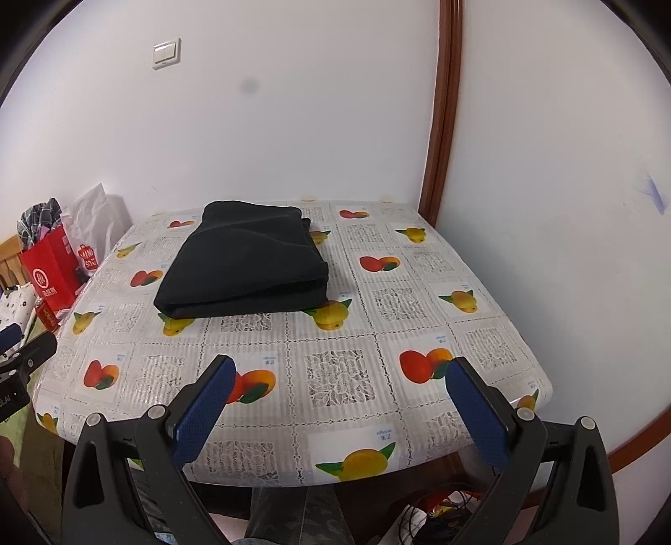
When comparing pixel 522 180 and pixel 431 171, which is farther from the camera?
pixel 431 171

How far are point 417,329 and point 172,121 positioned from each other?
0.787 metres

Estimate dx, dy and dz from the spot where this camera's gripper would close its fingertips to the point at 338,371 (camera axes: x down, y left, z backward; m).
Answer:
(0.076, 0.002, -0.186)

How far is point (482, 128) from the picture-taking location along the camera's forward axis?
48.0 cm

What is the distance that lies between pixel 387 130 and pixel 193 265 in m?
0.596

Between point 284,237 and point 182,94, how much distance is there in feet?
1.778

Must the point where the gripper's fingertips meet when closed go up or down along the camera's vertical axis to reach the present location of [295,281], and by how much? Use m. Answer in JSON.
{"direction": "up", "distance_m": 0.038}

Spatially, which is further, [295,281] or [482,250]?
[482,250]

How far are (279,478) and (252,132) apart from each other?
2.395ft

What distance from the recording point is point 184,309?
0.358 meters

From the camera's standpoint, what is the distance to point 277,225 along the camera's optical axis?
0.475 meters

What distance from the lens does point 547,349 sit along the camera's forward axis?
0.363 m

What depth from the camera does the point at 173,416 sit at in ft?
0.210

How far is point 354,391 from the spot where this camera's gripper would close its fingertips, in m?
0.192

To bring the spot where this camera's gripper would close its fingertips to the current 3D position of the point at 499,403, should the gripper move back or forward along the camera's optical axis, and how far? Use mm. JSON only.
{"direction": "back", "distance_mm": 58}

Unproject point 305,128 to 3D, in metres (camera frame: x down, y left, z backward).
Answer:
(-0.408, 0.088, -0.601)

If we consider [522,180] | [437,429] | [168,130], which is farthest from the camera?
[168,130]

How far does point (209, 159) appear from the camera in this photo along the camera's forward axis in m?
0.605

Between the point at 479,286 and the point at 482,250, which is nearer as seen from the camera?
the point at 479,286

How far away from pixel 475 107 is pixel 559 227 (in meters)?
0.382

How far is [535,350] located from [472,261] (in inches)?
11.47

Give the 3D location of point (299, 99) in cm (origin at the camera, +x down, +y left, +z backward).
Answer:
(-47.4, 10.3, -54.6)

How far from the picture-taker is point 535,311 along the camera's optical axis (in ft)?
1.320

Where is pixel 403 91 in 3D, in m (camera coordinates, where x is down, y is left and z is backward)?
(-0.522, -0.176, -0.553)

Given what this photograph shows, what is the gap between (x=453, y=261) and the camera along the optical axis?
534 millimetres

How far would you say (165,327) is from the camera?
1.114 feet

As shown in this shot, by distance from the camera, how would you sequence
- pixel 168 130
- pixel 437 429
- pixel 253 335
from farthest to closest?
pixel 168 130 > pixel 253 335 > pixel 437 429
